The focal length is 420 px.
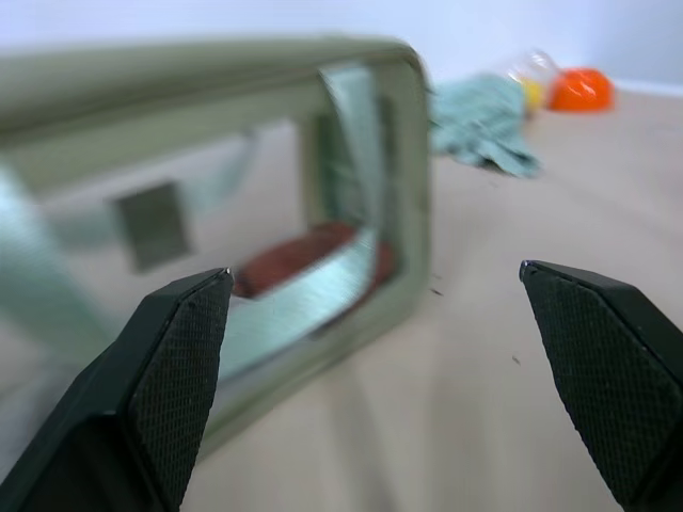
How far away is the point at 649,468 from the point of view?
2.43 inches

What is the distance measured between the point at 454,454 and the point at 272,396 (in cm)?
8.6

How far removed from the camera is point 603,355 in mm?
72

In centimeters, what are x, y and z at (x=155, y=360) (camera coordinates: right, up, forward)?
(-2.8, -1.6, 6.3)

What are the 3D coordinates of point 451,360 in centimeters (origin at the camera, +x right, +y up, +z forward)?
(5.6, -5.4, 21.8)

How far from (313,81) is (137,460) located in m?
0.156

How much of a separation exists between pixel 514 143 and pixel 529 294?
0.443m

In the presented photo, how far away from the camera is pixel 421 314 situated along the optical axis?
253mm

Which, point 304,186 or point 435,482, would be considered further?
point 304,186

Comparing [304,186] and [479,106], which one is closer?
[304,186]

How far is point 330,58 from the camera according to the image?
0.173 metres

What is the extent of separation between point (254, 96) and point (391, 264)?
4.72 inches

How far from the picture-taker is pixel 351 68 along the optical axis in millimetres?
185

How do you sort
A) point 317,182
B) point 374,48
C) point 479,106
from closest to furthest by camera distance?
point 374,48 < point 317,182 < point 479,106

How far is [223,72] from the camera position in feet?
0.479

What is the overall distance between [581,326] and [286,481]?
13.6 centimetres

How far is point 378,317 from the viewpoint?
0.234 meters

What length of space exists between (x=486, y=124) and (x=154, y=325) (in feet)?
1.680

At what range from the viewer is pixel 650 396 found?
61 millimetres

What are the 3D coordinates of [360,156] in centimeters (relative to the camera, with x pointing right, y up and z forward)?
(0.8, 4.8, 20.4)

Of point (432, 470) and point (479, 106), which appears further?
point (479, 106)

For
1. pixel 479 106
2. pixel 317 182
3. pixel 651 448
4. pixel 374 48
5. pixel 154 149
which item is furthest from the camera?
pixel 479 106

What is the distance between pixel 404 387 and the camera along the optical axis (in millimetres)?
206
